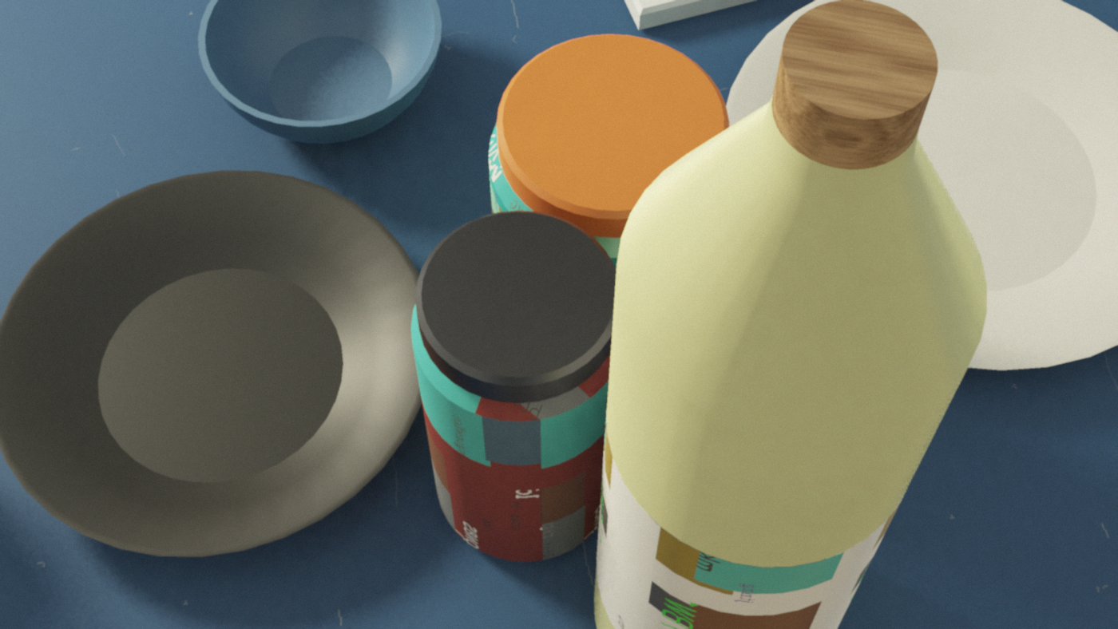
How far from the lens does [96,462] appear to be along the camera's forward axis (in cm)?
57.2

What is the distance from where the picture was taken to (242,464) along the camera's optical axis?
57.7cm

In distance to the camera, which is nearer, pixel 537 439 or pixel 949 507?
pixel 537 439

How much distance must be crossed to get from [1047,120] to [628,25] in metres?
0.196

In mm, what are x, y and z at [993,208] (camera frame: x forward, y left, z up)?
(640, -188, 46)

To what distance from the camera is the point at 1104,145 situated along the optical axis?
0.654 metres

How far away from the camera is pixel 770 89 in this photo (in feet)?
2.165

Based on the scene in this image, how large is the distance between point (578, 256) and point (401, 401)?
5.59 inches

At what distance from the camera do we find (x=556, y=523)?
1.734ft

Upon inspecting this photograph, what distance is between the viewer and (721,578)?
0.409m

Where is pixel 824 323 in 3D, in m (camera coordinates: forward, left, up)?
(0.314, -0.056, -0.002)

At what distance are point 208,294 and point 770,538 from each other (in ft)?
1.042

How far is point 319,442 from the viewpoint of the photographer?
580mm

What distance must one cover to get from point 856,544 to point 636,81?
7.45 inches

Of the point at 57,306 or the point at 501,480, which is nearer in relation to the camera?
the point at 501,480

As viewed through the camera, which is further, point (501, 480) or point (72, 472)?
point (72, 472)

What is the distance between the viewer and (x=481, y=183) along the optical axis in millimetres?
651
